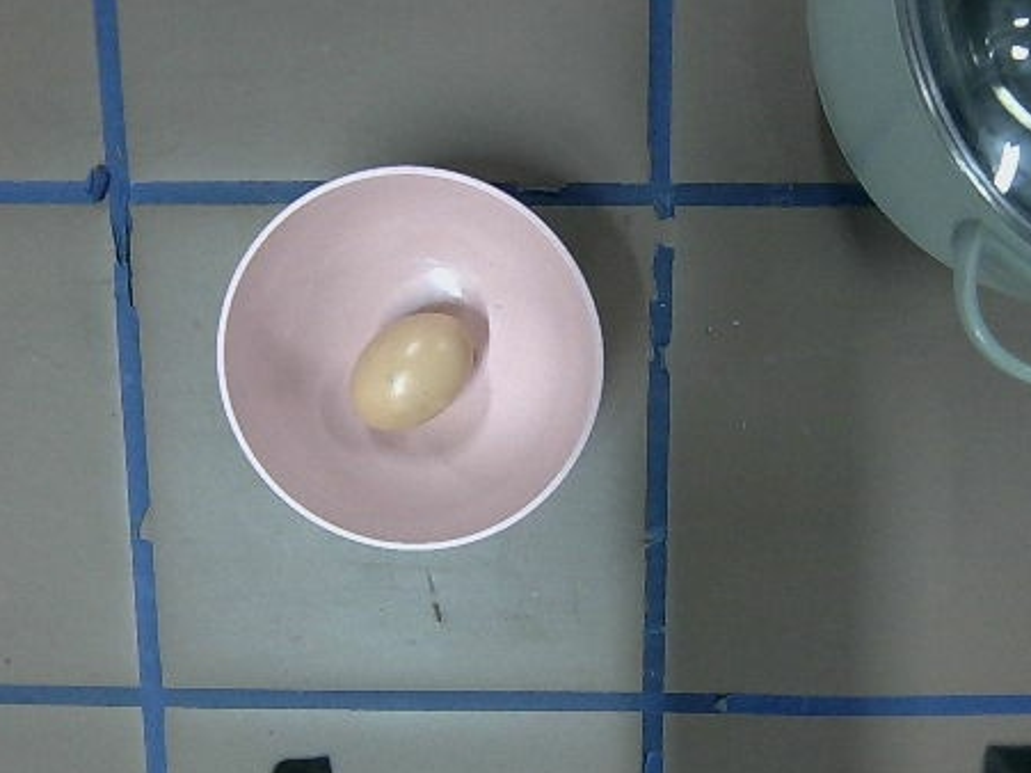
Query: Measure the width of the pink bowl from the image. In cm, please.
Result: 14.3
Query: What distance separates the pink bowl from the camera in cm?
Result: 42.6
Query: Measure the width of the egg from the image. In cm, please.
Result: 5.5
